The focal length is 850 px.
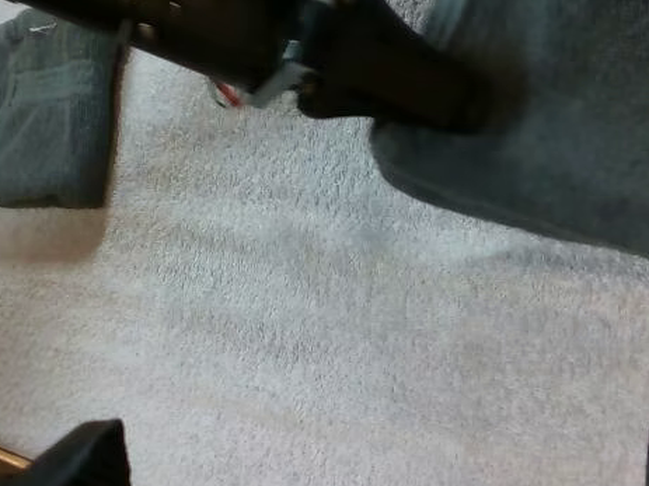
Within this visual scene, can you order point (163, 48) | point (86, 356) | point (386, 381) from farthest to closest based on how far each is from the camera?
point (86, 356) > point (386, 381) > point (163, 48)

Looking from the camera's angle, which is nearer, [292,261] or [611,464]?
[611,464]

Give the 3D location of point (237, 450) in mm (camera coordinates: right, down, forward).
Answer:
(-46, 110, 457)

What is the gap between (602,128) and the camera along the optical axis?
1.142 feet

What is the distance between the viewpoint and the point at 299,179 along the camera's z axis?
465 mm

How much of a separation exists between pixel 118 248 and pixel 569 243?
29.5cm

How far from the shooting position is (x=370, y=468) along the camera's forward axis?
0.407 metres

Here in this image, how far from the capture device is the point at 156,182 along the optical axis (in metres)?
0.535

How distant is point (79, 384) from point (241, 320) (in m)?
0.137

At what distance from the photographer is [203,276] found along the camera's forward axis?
0.495 meters

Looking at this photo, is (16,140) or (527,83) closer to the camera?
(527,83)

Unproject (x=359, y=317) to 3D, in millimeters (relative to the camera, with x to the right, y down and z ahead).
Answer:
(18, 37, 426)

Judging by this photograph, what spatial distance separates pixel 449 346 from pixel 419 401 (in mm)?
29

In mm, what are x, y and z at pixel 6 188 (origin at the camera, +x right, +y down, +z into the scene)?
(-213, -37, 578)

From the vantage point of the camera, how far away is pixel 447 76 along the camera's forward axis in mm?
345

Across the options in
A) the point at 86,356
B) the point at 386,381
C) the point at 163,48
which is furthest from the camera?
the point at 86,356

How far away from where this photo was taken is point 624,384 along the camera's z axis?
13.56 inches

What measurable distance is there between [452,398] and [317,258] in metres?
0.106

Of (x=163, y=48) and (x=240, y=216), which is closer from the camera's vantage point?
(x=163, y=48)

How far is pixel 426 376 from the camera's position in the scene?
39.8 cm

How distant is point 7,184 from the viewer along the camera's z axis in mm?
576

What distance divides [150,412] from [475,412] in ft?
0.682

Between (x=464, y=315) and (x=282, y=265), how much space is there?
114mm
